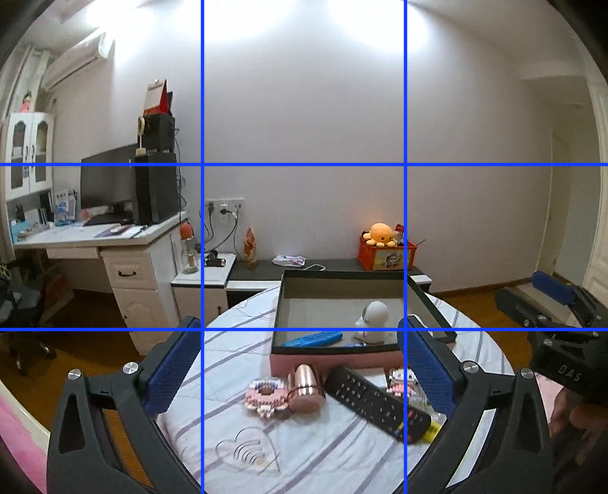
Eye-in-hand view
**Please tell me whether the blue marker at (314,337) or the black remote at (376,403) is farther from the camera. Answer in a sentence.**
My answer is the blue marker.

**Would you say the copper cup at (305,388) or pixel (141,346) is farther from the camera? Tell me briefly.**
pixel (141,346)

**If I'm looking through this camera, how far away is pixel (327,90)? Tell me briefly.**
Roughly 1143 mm.

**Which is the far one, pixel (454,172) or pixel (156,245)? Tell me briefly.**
pixel (454,172)

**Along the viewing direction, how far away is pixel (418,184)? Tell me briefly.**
About 1386 mm.

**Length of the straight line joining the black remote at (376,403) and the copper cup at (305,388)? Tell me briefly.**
Around 88 mm.

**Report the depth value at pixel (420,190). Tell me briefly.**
Close to 1401 mm.

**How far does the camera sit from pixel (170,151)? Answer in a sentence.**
The camera is 1070 mm from pixel (170,151).

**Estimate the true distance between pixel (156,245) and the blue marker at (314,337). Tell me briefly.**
895 mm

